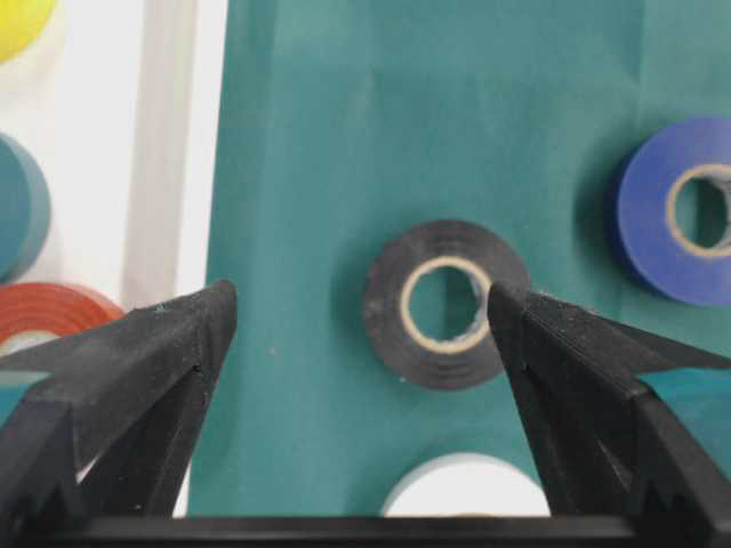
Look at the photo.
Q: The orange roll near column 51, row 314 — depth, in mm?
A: ~282 millimeters
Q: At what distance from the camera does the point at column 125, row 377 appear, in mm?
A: ~102 millimeters
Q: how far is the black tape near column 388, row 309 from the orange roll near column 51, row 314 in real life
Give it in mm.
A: ~131 millimeters
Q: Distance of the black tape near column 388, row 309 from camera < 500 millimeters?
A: yes
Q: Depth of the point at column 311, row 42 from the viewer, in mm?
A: ~312 millimeters
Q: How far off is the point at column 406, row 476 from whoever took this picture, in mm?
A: ~302 millimeters
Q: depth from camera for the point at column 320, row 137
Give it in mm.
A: ~311 millimeters
